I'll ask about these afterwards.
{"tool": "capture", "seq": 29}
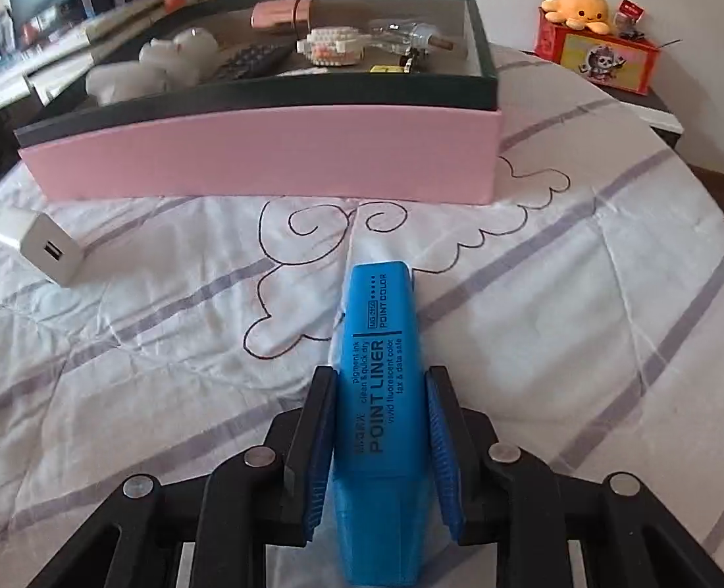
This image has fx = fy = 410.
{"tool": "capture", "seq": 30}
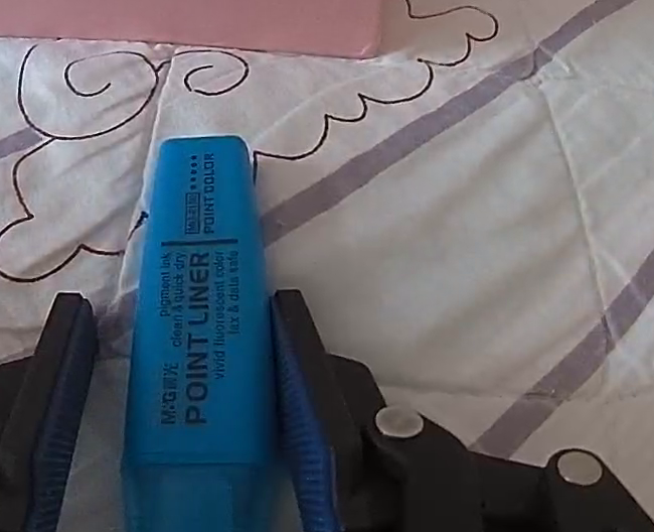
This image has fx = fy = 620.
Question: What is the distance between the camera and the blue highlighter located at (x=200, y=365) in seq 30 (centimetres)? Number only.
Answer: 10.1

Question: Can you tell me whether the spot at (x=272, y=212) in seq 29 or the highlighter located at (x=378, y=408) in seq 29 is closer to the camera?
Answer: highlighter located at (x=378, y=408) in seq 29

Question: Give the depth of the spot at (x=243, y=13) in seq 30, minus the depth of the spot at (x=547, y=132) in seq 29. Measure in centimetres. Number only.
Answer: -4.2

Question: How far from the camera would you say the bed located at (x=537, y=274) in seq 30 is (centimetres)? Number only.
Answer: 13.3

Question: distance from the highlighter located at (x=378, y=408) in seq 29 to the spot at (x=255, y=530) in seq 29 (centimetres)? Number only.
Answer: 4.8

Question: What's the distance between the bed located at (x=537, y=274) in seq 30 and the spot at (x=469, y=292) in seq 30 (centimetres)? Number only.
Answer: 1.8

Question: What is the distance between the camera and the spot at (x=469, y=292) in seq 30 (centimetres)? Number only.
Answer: 12.9

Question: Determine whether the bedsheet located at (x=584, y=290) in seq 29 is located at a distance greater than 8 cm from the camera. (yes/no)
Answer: Yes

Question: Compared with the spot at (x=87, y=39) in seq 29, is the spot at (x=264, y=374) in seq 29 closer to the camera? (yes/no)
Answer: Yes

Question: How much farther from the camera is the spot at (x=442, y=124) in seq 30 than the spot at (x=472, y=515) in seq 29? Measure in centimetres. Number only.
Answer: 9.1

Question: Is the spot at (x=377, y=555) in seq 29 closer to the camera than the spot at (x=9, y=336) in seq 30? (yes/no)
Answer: Yes

